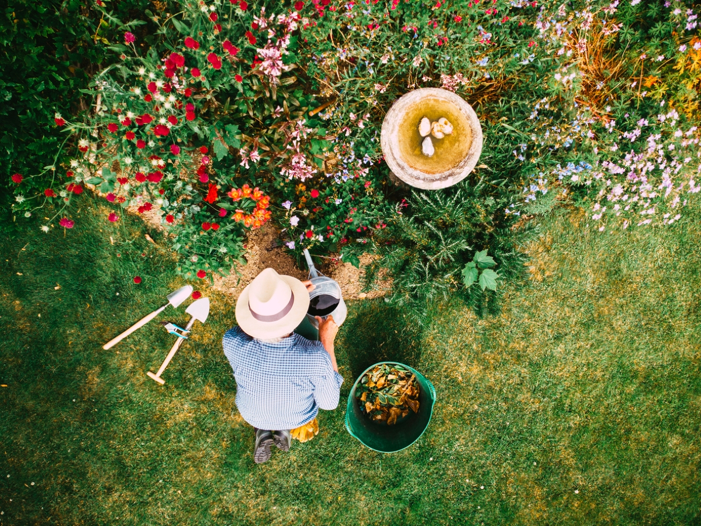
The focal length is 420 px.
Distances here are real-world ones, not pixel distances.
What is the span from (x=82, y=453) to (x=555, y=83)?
5.79 m

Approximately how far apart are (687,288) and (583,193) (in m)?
1.62

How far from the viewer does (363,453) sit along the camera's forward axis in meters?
4.38

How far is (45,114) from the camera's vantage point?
125 inches

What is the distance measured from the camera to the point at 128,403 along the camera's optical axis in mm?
4334

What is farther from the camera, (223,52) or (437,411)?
(437,411)

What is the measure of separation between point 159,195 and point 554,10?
3707 mm

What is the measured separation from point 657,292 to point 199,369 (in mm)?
4826

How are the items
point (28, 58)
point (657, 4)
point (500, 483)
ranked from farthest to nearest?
point (500, 483) > point (657, 4) > point (28, 58)

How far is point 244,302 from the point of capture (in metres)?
3.50

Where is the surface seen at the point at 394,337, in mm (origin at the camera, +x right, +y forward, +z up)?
(457, 4406, -779)

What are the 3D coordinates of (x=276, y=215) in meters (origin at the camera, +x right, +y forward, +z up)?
(-0.70, 4.00, 0.45)

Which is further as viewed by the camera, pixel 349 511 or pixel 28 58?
pixel 349 511

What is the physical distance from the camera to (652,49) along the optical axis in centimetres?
376

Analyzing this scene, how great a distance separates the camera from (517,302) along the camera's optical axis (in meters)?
4.37

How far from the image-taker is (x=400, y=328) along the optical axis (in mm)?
4394

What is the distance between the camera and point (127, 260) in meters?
4.25

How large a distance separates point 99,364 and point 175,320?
0.89 metres

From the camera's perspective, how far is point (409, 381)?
4.12 metres

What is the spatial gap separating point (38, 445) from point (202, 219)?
3099mm

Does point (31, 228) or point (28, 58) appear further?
point (31, 228)

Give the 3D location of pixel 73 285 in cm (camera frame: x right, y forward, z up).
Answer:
(-278, 427, -22)

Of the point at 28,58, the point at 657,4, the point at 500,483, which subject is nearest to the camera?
the point at 28,58
